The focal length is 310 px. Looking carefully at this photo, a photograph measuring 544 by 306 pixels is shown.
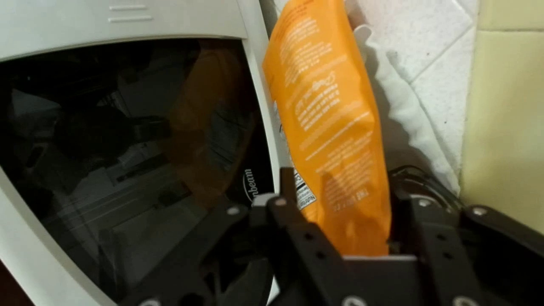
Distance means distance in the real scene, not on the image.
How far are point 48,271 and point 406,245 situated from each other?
0.229 m

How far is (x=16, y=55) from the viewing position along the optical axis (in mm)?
176

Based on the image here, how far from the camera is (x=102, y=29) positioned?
18.8cm

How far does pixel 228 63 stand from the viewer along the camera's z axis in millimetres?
262

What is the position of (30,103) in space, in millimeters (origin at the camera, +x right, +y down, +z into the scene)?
(-151, -31, 195)

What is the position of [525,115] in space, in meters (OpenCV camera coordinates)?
(0.127, -0.019, 0.157)

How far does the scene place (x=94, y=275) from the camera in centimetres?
23.3

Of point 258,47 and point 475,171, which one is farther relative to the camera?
point 258,47

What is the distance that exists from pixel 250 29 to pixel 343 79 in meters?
0.125

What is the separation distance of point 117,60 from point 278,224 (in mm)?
176

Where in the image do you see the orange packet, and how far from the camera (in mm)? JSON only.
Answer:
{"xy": [331, 106], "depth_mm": 172}

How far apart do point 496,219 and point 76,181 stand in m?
0.248

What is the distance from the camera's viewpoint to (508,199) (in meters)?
0.181

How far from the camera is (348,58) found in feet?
0.550

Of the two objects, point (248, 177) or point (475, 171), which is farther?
point (248, 177)

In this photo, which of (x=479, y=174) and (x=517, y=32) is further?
(x=479, y=174)

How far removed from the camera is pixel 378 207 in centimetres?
14.1

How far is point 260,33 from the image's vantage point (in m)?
0.268
